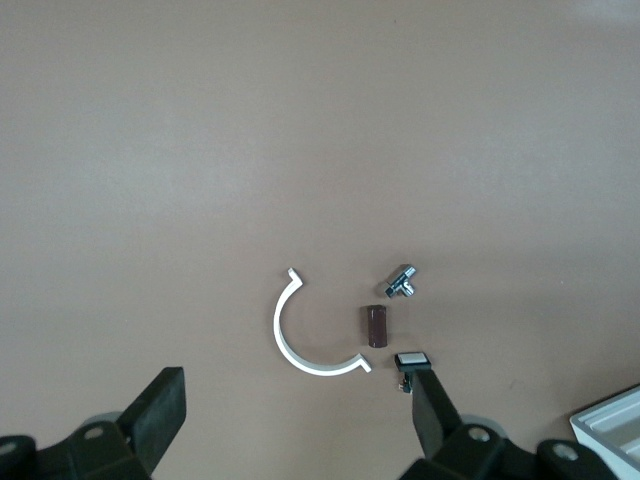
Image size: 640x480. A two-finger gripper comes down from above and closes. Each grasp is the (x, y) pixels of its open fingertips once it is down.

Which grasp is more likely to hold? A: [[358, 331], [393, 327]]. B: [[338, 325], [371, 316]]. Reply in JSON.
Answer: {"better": "A", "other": "finger_hits_object"}

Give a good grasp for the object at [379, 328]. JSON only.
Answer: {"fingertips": [[361, 325], [391, 324]]}

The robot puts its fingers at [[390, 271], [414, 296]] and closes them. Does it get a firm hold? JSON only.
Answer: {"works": true}

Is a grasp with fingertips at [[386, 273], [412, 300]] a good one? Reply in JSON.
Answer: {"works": true}

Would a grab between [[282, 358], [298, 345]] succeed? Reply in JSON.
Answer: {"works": true}

